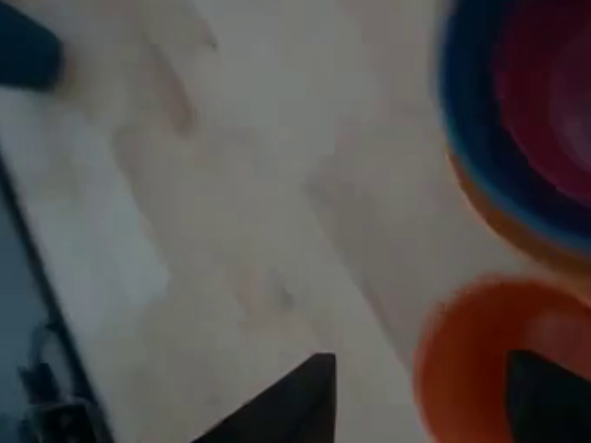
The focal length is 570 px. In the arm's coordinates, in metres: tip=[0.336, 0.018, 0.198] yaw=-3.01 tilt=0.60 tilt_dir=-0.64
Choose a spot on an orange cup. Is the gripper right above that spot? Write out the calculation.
Orange cup: pixel (532, 323)
Going straight down, the gripper lands at: (555, 329)
Gap right in the picture ≈ -0.011 m
Gap up in the picture ≈ 0.003 m
Picture right, in the arm's axes = (cos(yaw), sin(yaw)) = (cos(-3.01), sin(-3.01)) = (-0.991, -0.131)
Picture up, in the arm's axes = (-sin(yaw), cos(yaw)) = (0.131, -0.991)
Move = gap right × picture right + gap up × picture up = -0.011 × (-0.991, -0.131) + 0.003 × (0.131, -0.991) = (0.011, -0.002) m
Goal = tip + move = (0.336, 0.018) + (0.011, -0.002) = (0.347, 0.016) m
Distance to move = √(0.011² + (-0.002)²) = 0.011 m
Lined up (within 0.02 m)? 0.011 < 0.02, so yes
